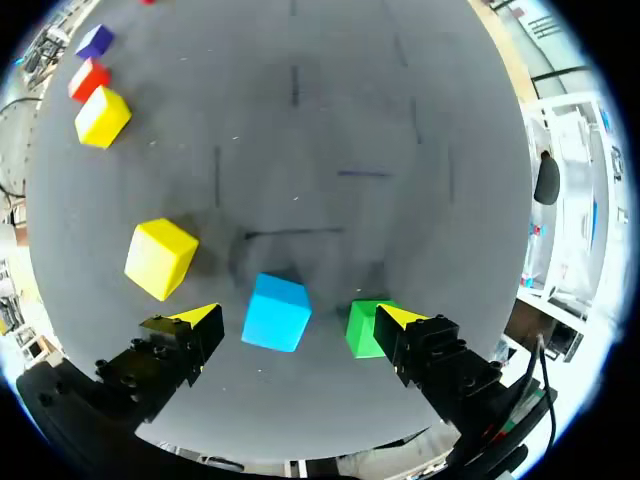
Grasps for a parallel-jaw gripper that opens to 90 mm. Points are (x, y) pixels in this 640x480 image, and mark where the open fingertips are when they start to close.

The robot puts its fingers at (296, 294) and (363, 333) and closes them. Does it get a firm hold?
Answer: No

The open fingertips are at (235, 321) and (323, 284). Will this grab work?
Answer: Yes

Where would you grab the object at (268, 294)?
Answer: [[233, 290], [316, 314]]

